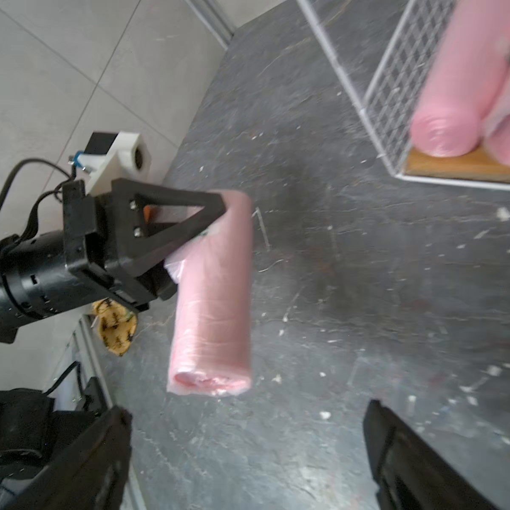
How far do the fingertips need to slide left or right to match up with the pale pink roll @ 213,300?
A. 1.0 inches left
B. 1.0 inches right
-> A
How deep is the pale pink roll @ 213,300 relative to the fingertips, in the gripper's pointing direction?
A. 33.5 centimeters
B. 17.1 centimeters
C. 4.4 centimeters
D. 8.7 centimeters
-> D
